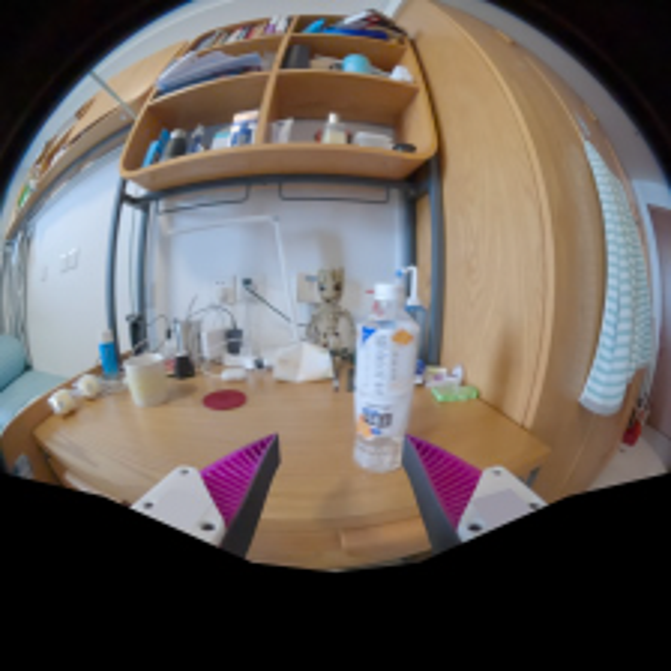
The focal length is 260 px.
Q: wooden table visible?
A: yes
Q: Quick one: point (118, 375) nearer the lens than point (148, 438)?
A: no
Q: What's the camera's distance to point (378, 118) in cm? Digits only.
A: 61.5
